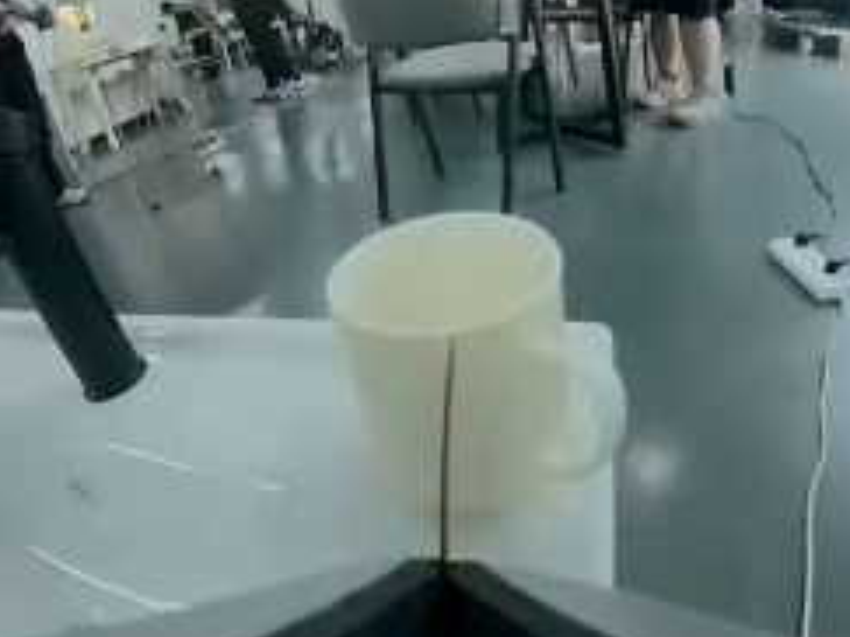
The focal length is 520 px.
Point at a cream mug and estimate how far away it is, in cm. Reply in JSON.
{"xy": [456, 285], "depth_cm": 20.9}
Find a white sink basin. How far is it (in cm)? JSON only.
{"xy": [169, 477], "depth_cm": 25.7}
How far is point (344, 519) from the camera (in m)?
0.219
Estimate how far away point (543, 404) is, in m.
0.176
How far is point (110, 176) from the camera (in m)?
2.870
